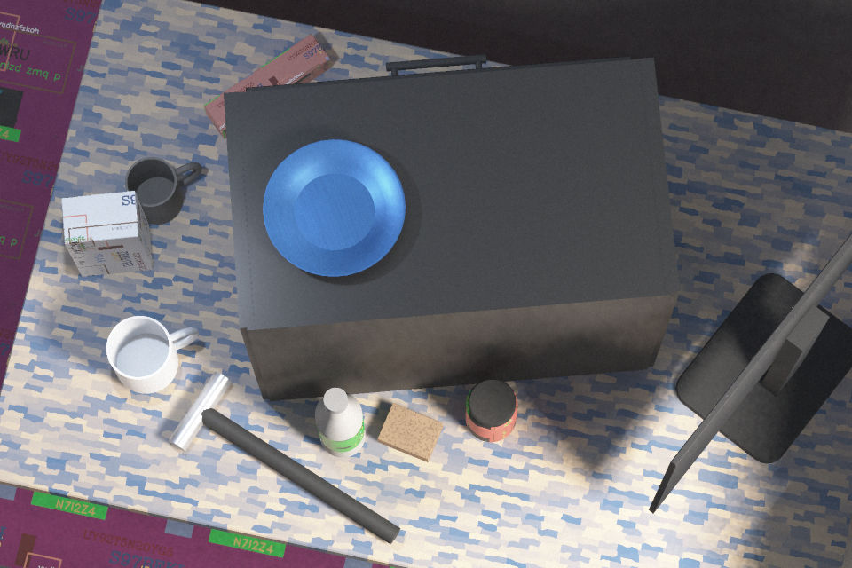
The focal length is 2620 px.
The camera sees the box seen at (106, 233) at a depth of 335 centimetres.
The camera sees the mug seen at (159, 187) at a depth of 354 centimetres.
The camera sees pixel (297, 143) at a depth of 313 centimetres.
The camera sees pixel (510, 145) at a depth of 313 centimetres.
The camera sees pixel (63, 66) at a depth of 456 centimetres.
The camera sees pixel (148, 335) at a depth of 348 centimetres.
